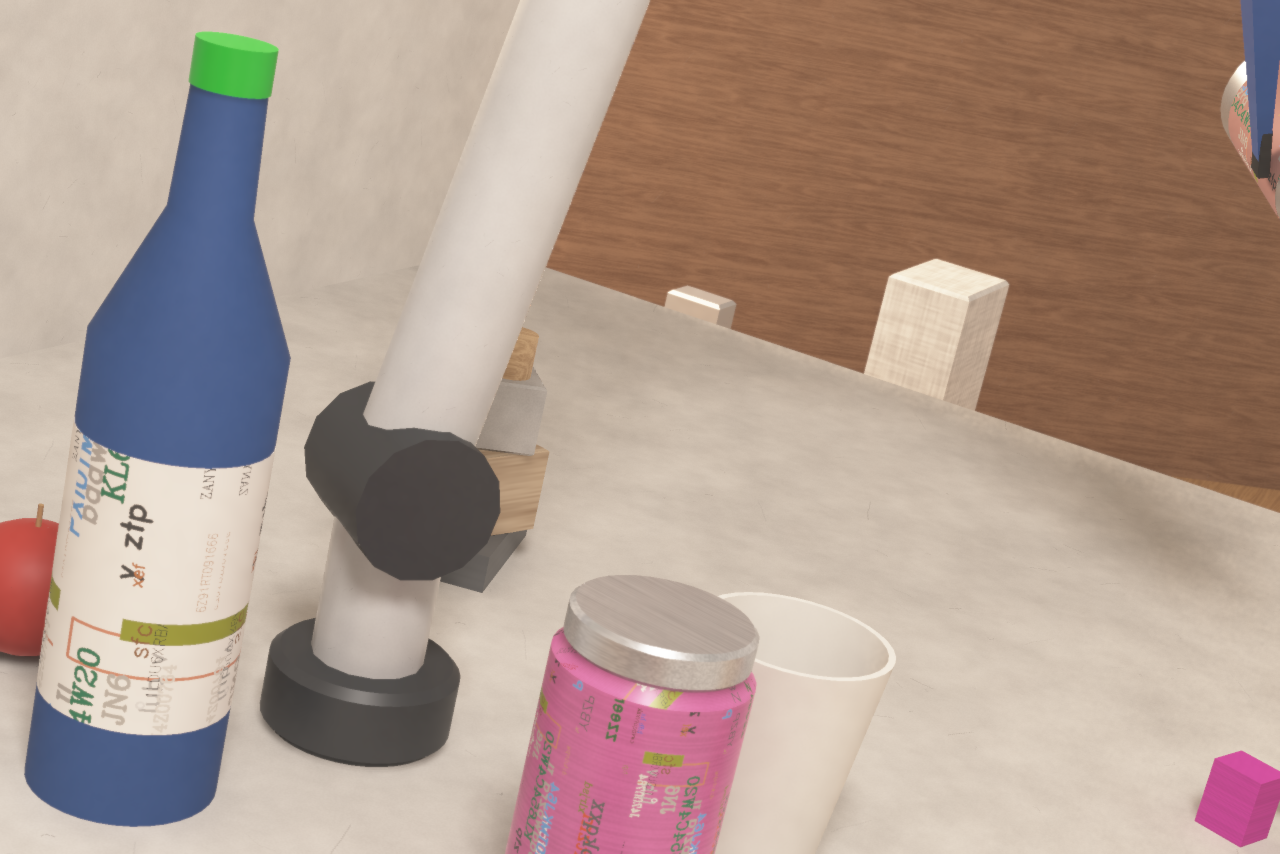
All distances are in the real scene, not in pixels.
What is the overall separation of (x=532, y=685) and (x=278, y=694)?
0.499 ft

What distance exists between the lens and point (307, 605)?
107.3 cm

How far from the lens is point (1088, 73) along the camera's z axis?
4.20 metres

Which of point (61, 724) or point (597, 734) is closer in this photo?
point (597, 734)

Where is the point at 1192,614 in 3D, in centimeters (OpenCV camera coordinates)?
(34.1, 11.6, 134.2)

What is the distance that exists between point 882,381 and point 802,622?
79.1 cm

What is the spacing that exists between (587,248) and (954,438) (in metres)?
2.53

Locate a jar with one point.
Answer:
(637, 722)

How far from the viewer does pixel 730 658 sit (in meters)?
0.76

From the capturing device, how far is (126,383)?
2.585 feet

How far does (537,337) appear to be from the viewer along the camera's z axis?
1142mm

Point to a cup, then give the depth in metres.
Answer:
(801,721), 0.869 metres

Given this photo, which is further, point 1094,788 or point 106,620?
point 1094,788

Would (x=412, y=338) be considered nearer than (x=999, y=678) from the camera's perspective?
Yes

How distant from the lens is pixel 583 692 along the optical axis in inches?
30.10

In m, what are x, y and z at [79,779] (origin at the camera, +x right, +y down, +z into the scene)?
(-0.215, 0.135, 0.834)

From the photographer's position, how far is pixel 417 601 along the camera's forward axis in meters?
0.93

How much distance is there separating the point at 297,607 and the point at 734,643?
0.36 metres

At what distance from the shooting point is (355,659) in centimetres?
92.6
